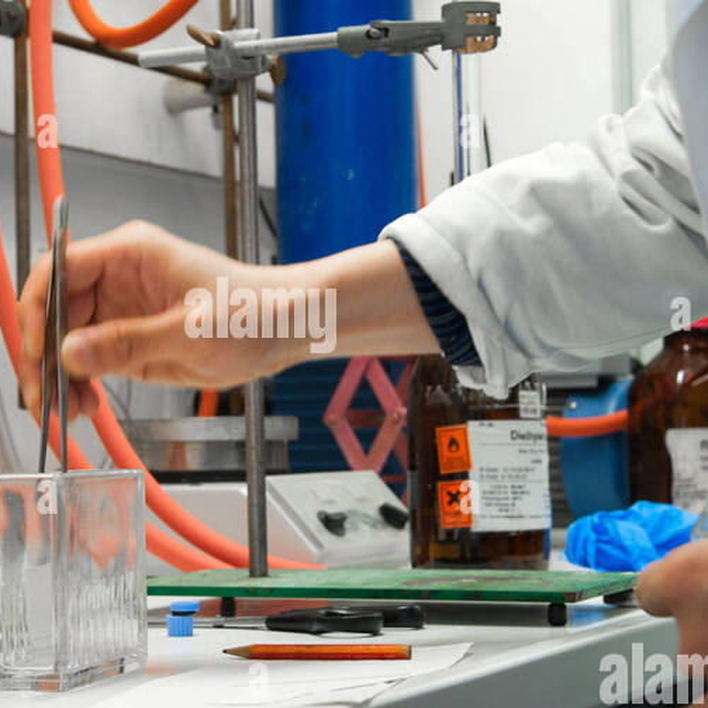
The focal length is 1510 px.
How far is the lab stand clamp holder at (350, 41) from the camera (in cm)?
117.4
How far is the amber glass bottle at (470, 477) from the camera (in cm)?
133.5
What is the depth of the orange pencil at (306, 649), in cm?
83.6
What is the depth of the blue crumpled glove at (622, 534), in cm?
131.0
